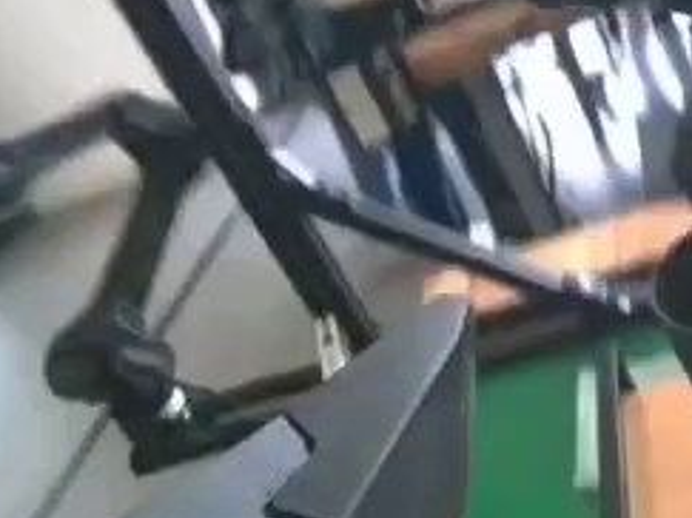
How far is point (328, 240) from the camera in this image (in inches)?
32.28

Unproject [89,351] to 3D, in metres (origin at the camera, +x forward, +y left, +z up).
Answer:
(0.898, 0.218, -0.079)

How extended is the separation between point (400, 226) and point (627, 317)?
206mm

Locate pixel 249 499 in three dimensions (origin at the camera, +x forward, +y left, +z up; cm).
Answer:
(6.5, 0.6, -1.6)

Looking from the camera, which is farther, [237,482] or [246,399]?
[246,399]

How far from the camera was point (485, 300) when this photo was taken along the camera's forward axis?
34.52 inches

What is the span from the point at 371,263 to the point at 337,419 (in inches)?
31.01

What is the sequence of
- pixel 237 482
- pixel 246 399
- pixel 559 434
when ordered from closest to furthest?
pixel 237 482, pixel 559 434, pixel 246 399

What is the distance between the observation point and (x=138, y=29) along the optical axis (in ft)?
2.305

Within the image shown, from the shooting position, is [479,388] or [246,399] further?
[246,399]

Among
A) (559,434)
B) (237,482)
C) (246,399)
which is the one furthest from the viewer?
(246,399)

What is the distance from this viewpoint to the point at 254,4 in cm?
217.6

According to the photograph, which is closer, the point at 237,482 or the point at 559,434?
the point at 237,482

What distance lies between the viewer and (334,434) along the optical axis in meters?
0.073

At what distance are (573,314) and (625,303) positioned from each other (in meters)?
0.048

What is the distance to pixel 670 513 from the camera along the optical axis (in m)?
0.409

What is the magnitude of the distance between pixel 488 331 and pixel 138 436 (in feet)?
1.170

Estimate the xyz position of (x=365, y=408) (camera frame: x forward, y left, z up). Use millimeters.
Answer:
(77, -2, -12)

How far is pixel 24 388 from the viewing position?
11.636 feet

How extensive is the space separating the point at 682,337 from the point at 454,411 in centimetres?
26.5

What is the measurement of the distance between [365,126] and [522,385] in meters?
1.174

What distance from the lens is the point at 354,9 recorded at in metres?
2.115

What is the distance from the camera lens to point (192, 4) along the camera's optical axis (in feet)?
2.381
